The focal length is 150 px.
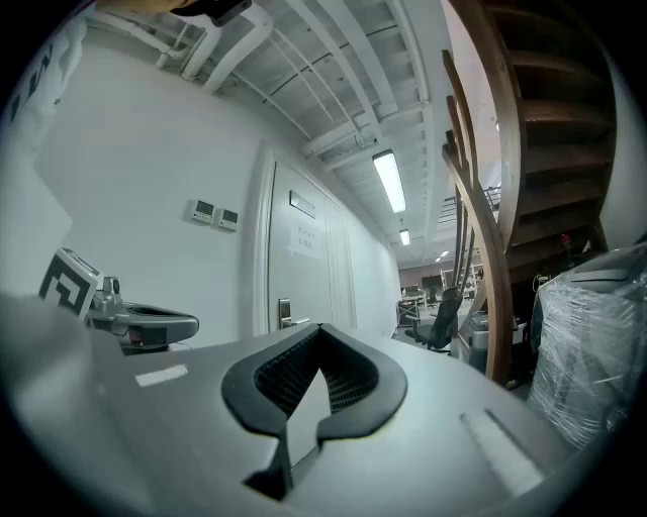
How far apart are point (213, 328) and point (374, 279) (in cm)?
207.6

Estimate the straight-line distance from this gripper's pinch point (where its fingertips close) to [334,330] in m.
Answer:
0.019

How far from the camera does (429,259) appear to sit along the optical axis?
373.8 centimetres

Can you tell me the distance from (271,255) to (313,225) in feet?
1.506

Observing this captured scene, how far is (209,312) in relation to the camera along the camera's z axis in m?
0.446

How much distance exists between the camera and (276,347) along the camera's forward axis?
0.237ft

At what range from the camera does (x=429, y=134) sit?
1.004m

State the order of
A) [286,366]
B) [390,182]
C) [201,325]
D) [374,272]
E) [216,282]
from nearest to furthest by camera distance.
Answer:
1. [286,366]
2. [201,325]
3. [216,282]
4. [390,182]
5. [374,272]

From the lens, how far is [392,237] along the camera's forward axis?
363.4cm

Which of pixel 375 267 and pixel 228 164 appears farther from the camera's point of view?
pixel 375 267

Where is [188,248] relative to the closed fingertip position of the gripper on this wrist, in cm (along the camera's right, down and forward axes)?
(-45.4, -7.5, 31.9)

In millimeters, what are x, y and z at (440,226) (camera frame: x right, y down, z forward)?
(2788, -682, 3086)

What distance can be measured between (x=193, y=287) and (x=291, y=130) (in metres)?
1.348

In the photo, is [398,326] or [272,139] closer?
[272,139]

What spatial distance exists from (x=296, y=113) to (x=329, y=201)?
0.805 m

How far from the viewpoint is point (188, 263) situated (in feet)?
1.376

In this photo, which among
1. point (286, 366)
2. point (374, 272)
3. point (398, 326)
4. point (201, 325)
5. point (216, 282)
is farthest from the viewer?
point (398, 326)

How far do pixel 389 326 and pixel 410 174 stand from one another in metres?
2.550

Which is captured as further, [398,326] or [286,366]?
[398,326]

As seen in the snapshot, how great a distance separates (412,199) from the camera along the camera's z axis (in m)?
2.209

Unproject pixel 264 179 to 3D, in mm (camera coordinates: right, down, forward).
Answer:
(-315, -410, 743)

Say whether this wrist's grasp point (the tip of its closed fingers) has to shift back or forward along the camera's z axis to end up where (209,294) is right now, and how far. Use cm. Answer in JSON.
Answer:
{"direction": "forward", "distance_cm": 35.4}

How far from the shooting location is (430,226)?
8.973 ft

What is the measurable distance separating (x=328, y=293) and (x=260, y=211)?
0.708m

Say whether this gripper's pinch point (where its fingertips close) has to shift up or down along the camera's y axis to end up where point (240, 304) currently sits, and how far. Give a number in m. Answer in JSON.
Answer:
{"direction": "down", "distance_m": 0.143}

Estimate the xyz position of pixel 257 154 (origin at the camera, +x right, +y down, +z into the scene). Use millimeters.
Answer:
(-375, -574, 743)

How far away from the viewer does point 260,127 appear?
2.562 ft
